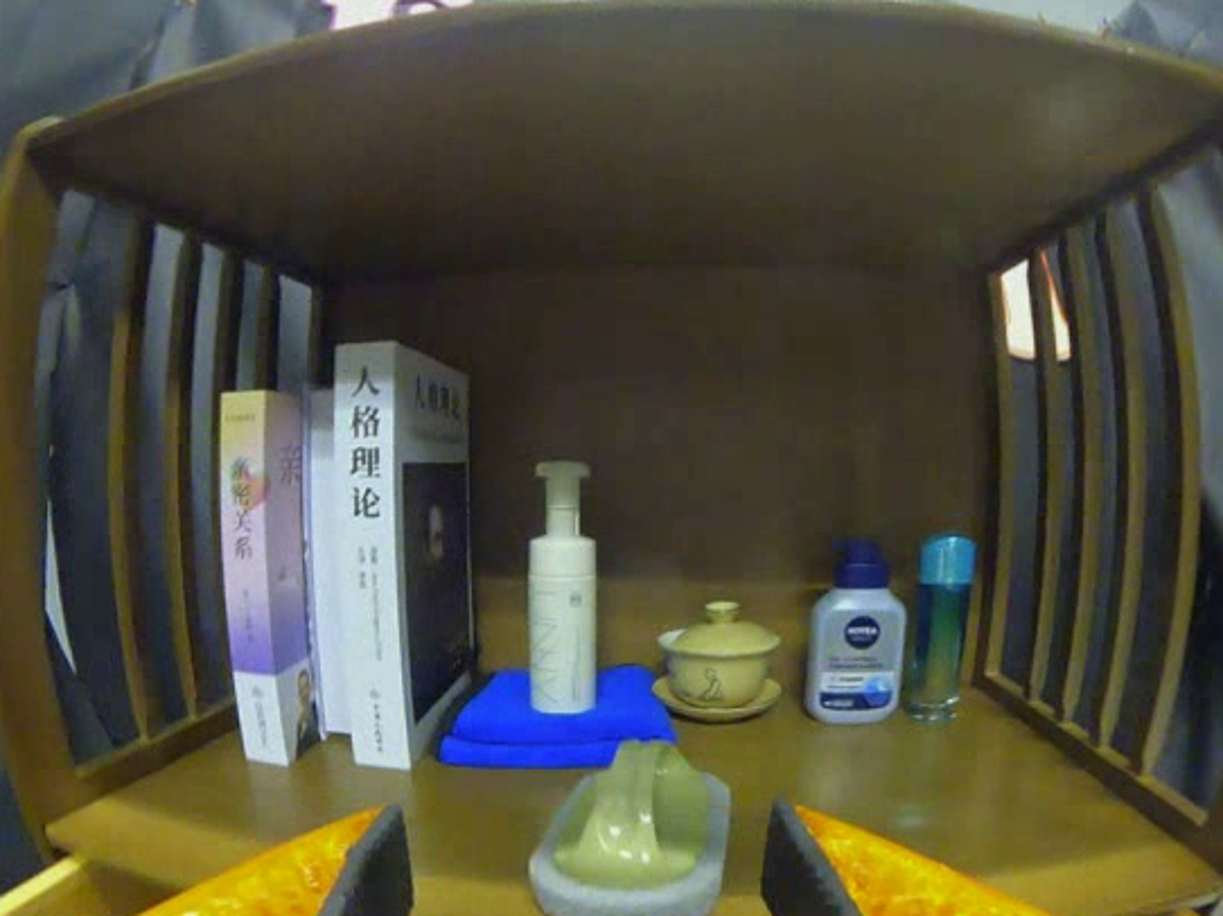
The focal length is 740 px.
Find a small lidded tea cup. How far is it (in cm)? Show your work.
Location: (718, 659)
Edge pixels: (660, 662), (777, 662)
Span in pixels = 777 - 660 = 117 px
True span ≈ 7.6 cm
Distance = focal length × true span / span in pixels = 740 × 7.6 / 117 = 48.1 cm
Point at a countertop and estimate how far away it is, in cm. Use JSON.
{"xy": [942, 804], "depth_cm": 32.9}
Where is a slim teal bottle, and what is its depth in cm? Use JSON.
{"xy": [942, 623], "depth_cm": 44.6}
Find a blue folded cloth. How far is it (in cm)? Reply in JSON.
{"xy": [558, 738], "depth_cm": 40.0}
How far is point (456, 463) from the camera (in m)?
0.50
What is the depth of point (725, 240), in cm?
46.6
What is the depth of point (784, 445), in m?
0.54
